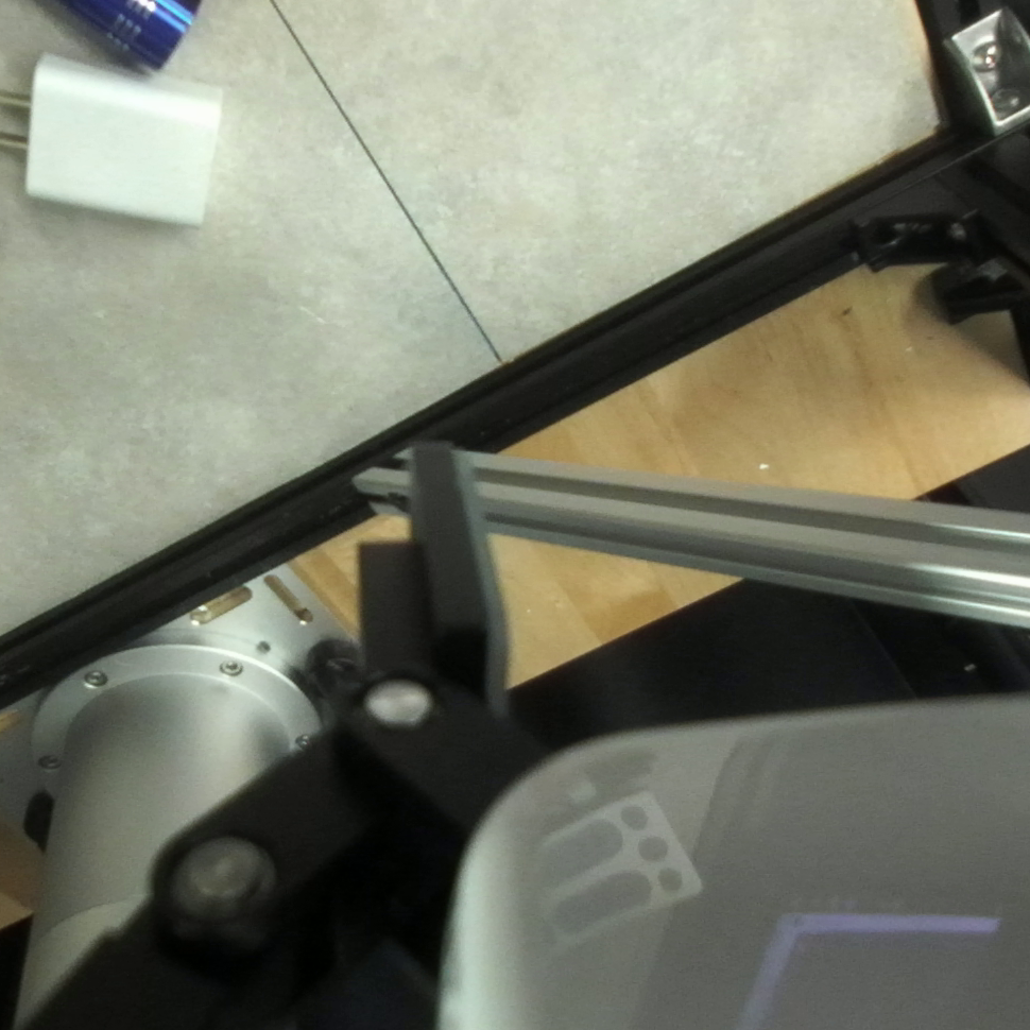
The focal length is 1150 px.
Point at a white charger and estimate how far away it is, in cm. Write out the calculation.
Location: (116, 143)
Edge pixels: (85, 206), (109, 71)
Span in the image = √((109 - 85)² + (206 - 71)²) = 137 px
Real span ≈ 3.9 cm
Distance from the camera = focal length · real span / span in the image = 1150 · 3.9 / 137 = 32.7 cm
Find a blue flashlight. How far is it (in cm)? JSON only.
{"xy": [143, 28], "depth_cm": 31.2}
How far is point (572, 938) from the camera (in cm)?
7.0
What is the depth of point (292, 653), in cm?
48.7
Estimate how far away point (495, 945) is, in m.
0.07
